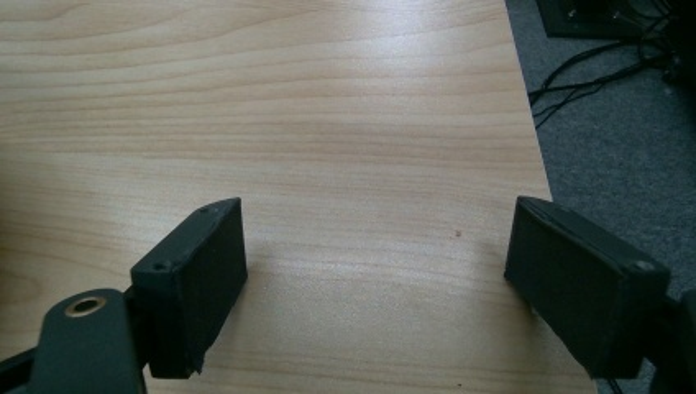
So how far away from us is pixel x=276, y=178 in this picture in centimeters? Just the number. 12.0
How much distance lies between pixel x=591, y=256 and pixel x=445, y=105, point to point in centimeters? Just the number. 8.3
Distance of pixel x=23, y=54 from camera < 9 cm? no
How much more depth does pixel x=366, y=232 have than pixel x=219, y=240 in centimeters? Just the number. 3.4
